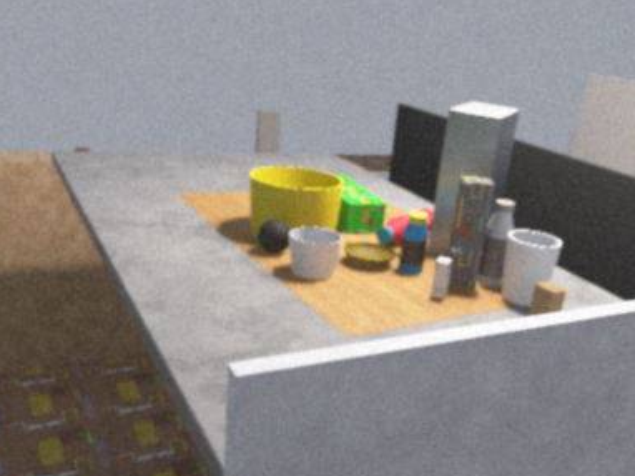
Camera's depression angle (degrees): 18
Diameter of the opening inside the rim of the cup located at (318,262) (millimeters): 80
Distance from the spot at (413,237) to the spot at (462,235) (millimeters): 83
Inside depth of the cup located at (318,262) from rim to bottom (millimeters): 58
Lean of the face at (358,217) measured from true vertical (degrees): 1
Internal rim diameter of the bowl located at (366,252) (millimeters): 87
